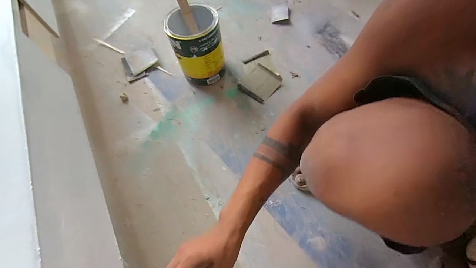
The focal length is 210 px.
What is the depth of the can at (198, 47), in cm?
69.4
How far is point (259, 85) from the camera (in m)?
0.731
